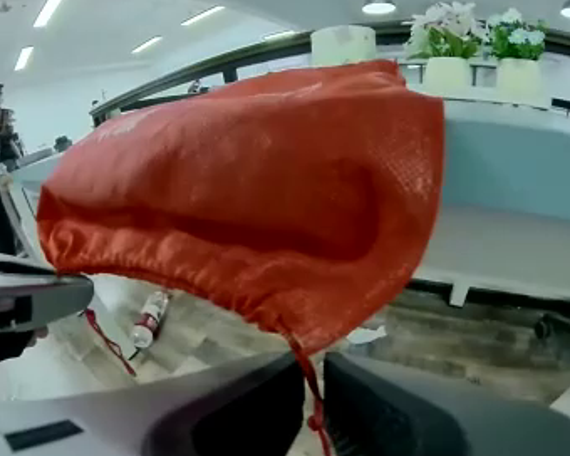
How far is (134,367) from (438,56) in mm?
1305

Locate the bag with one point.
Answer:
(255,205)

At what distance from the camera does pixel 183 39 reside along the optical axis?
4813mm

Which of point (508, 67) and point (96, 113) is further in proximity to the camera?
point (96, 113)

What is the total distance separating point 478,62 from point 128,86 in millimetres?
7151

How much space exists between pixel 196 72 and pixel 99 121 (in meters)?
1.26

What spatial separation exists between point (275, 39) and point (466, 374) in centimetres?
137.0

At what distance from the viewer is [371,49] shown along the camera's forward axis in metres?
0.54

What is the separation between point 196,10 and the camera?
4.00 m

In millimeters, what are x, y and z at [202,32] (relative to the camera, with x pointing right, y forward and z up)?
(-1888, 4630, 4173)

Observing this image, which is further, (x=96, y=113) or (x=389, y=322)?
(x=96, y=113)

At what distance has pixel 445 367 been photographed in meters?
0.64

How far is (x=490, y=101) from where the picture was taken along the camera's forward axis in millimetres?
356

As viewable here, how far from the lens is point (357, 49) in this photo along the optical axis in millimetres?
525

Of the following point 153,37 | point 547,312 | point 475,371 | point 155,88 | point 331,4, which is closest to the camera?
point 475,371

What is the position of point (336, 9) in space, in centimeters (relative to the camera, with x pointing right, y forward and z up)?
(80.6, 369.7, 398.9)

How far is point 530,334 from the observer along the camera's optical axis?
2.086 feet

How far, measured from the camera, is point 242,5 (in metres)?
2.77
